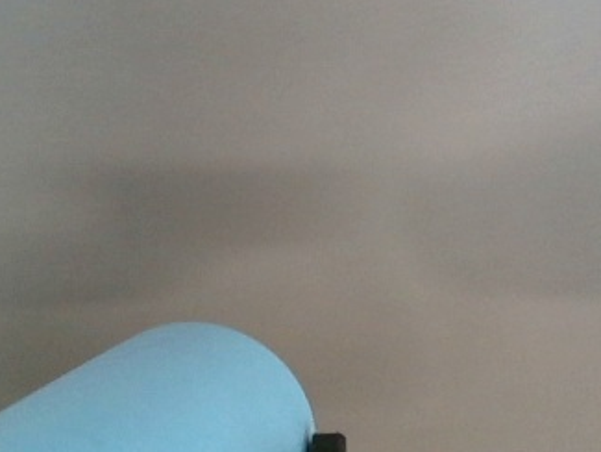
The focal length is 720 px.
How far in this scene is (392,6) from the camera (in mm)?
253

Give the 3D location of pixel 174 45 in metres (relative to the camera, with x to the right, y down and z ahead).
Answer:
(-0.046, -0.067, 0.269)

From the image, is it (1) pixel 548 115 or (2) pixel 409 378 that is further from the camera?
(2) pixel 409 378

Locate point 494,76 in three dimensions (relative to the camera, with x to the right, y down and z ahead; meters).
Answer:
(0.072, -0.055, 0.260)

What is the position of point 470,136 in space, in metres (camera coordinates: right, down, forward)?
(0.066, -0.035, 0.272)

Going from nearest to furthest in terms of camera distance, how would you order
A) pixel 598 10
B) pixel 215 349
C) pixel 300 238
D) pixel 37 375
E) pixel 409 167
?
pixel 215 349, pixel 598 10, pixel 409 167, pixel 300 238, pixel 37 375

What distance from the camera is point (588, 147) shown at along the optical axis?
10.57 inches

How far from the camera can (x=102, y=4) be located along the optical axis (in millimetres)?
265

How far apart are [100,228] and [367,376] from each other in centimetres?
13.6

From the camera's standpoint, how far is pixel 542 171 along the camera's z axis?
275mm

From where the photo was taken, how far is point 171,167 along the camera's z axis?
29.3 centimetres

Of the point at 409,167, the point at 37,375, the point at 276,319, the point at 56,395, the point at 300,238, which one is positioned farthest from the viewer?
the point at 37,375

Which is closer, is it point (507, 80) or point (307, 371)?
point (507, 80)

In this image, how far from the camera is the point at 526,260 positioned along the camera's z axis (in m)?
0.294

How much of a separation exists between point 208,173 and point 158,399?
17.2 centimetres

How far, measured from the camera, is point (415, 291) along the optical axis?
12.11 inches

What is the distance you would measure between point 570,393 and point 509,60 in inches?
6.35

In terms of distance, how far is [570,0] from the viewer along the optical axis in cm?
24.4

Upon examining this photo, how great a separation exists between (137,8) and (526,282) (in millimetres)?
190

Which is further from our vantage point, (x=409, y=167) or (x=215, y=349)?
(x=409, y=167)

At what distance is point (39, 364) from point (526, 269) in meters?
0.228

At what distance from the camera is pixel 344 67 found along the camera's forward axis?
0.871 ft
